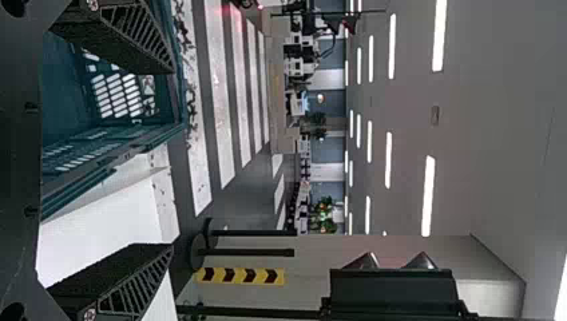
[INFO] measured depth of the surface at (104, 234) (m): 0.49
[INFO] distance the surface at (383, 276) to the surface at (389, 242) (m): 1.34
[INFO] spatial distance the surface at (187, 183) to the surface at (211, 91) (m): 1.10
